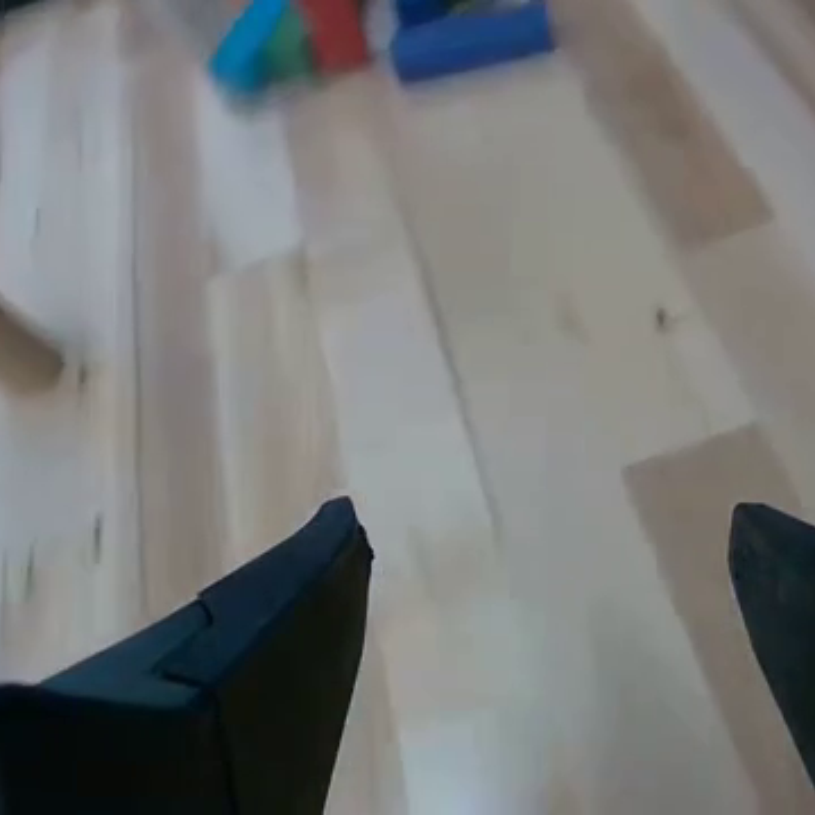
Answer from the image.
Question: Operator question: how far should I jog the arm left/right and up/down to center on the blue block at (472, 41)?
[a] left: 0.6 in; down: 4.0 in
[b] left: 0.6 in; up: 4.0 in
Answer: [b]

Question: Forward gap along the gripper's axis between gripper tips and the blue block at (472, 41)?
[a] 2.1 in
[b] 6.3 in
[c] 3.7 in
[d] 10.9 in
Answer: [d]

